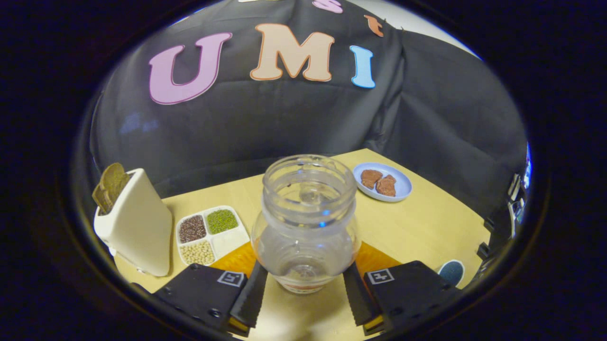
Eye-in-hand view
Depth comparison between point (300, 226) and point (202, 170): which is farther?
point (202, 170)
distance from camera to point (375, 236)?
about 28.0 cm
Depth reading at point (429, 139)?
about 71.1 cm
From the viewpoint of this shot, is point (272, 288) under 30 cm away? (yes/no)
yes
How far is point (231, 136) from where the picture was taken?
about 46.4 cm
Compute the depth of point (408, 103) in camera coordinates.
about 73.0 cm
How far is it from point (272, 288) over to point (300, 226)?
about 19.2 cm
